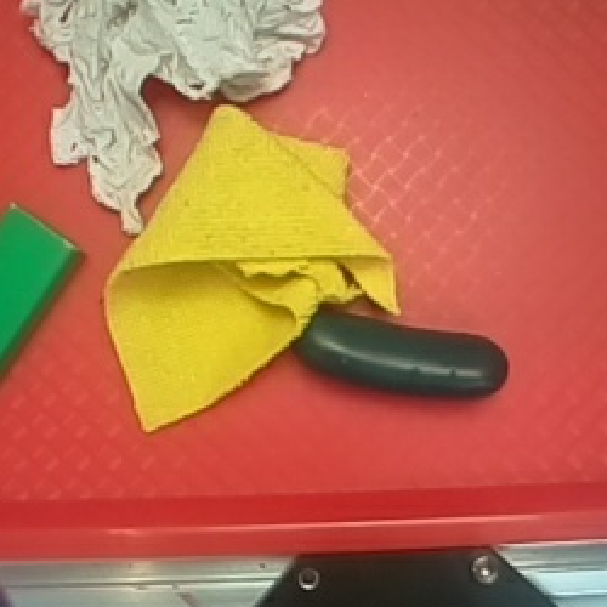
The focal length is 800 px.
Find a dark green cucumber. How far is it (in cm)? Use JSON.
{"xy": [401, 358], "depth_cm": 26.2}
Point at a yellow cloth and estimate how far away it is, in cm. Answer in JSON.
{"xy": [231, 263], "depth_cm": 26.0}
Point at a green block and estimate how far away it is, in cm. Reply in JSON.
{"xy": [1, 297], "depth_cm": 27.1}
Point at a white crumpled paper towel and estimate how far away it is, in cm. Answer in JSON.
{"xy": [166, 40], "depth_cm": 26.8}
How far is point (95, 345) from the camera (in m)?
0.283
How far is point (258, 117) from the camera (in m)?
0.291
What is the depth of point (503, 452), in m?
0.284
